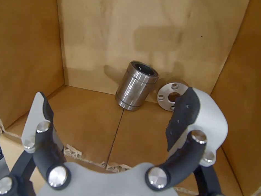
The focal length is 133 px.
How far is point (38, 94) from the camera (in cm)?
11.2
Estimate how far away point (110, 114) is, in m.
0.221
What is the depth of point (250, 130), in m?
0.124
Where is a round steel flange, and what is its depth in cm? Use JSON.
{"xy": [171, 95], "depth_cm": 23.0}
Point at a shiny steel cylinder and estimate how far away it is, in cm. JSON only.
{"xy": [137, 86], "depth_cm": 20.6}
